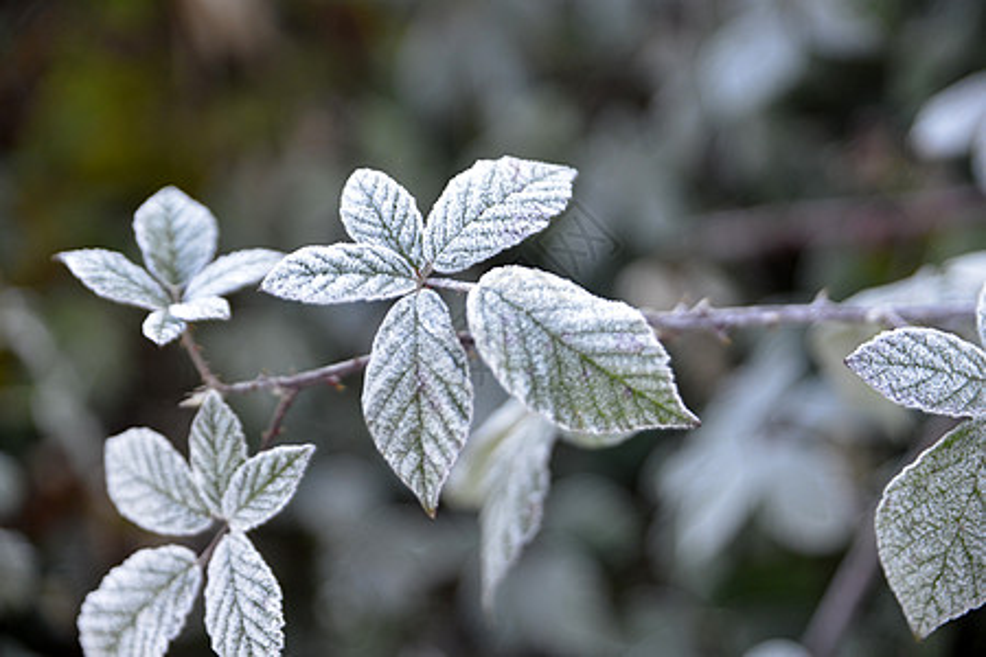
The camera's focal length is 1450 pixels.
**Check whether the width of the frost-covered leaf near (419, 395) is under 1 cm.**
No.

**how far away is the frost-covered leaf near (419, 395) from the camera in this shot
Tell me briefly.**
Around 27.3 cm.

**Longest side of the frost-covered leaf near (419, 395) — how long? Tell me briefly.**
Approximately 4.1 cm.

**How wide is the thin twig near (675, 325) where the fingers would close on it? Tell me briefly.**
0.5 cm wide.

**Depth reading at the thin twig near (675, 325)? Answer in a sentence.**
The camera is 31.9 cm from the thin twig near (675, 325).

